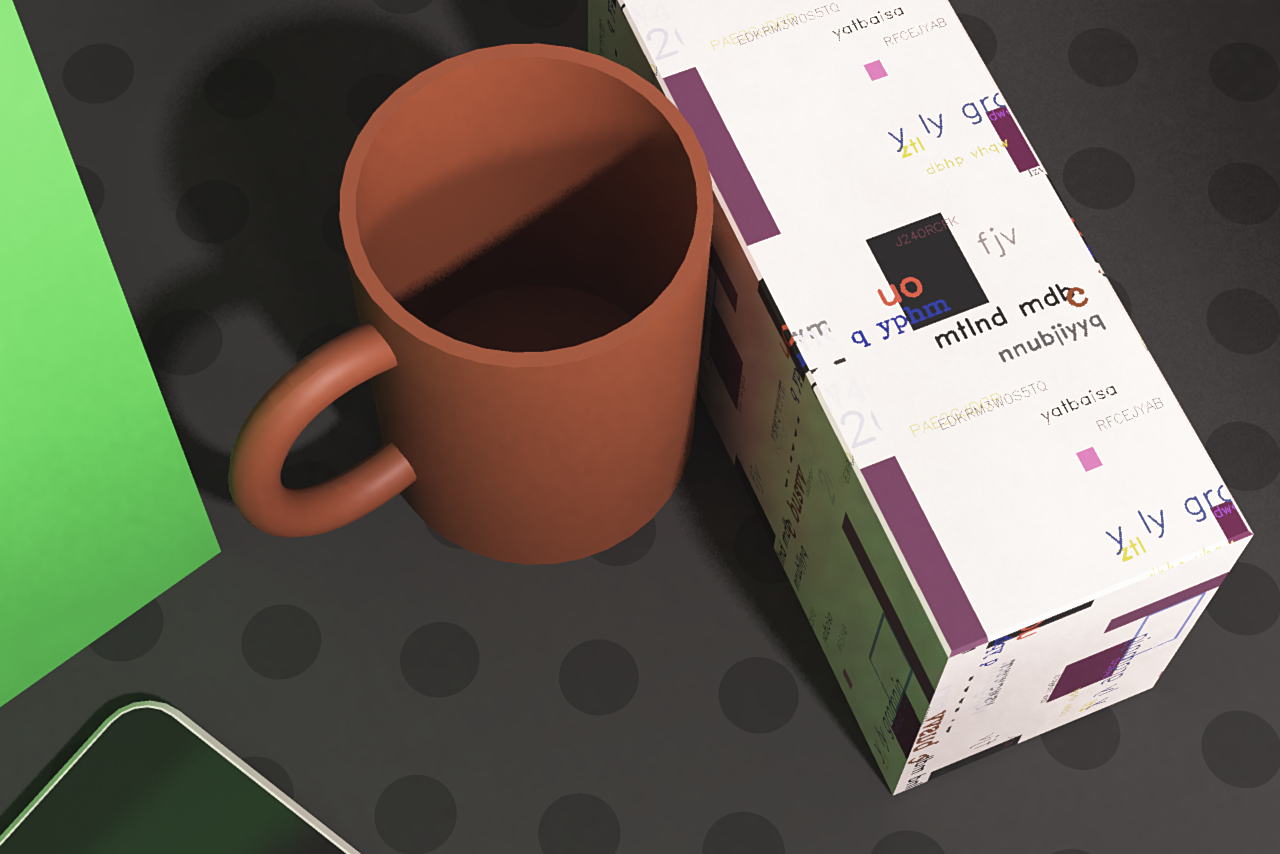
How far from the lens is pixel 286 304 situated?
53.9 cm

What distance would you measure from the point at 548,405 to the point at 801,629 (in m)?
0.10

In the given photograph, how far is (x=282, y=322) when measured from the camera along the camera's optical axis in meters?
0.54

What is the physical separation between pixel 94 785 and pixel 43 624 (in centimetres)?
3.4

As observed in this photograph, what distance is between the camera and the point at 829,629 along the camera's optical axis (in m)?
0.49

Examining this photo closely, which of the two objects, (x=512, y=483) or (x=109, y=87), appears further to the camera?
(x=109, y=87)

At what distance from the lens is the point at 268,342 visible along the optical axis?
21.04 inches

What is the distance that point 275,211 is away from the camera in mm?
549

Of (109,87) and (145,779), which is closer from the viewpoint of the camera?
(145,779)

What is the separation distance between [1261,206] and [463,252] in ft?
0.62

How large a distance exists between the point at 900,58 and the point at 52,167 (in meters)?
0.18

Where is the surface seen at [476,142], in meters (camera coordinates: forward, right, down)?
(0.478, -0.033, -0.057)

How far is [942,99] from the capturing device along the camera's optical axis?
1.517 ft

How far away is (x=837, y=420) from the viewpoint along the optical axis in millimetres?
433

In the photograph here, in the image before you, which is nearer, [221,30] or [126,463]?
[126,463]

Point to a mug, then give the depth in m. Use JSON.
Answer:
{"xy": [509, 259], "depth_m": 0.525}

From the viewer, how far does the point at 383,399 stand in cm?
47.7

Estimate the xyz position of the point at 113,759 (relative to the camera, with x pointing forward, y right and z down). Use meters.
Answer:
(0.484, -0.107, 0.068)
